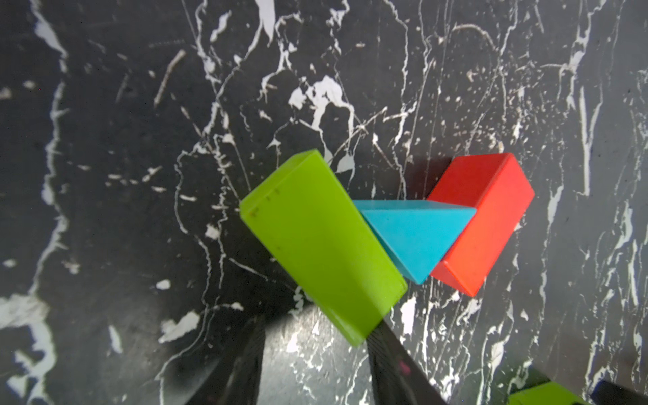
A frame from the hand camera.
What's the z-distance of the red bar located at [484, 224] from the camera in cm? Leave out the unit.
9.5
The green bar located at [321, 245] is how far from the camera in cm? Leave out the unit.
6.8
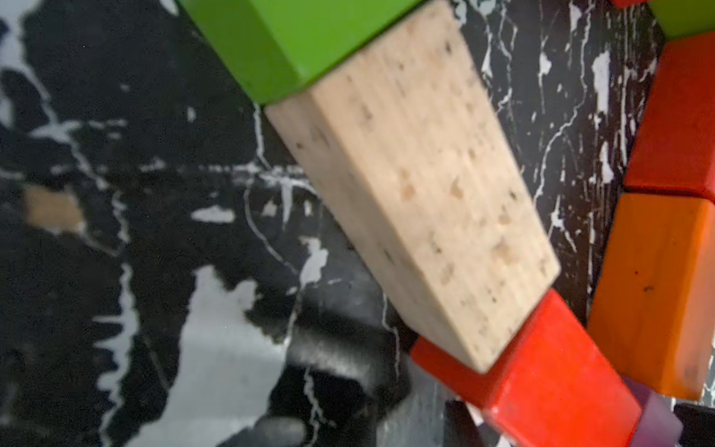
What's the z-distance of the bright red rectangular bar located at [552, 399] from the camera in cm? Leave out the unit.
8.6
The plain-wood bar located at [421, 183] is how far from the camera in cm? Leave out the unit.
6.5
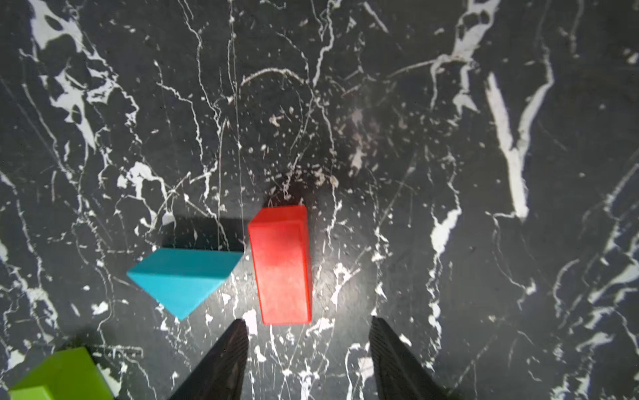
What's the z-distance of the red block located at [282, 266] from the camera in cm? Leave out the unit.
11.8
The surface at [421, 301] is how far from the camera in cm? Leave out the unit.
15.3
